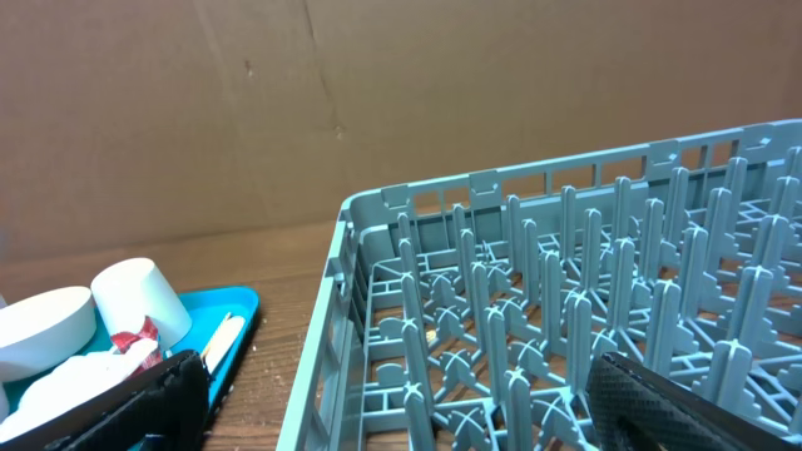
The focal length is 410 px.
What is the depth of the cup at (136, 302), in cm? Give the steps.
Physical size ≈ 10.3 cm
Edges: (115, 263), (164, 351)
Size in the image = √((164 − 115)² + (351 − 263)²) = 101 px
Distance = focal length × physical size ÷ size in the image = 410 × 10.3 ÷ 101 = 41.8 cm
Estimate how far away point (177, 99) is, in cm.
57.7
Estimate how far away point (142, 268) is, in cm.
40.3
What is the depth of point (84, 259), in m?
0.681
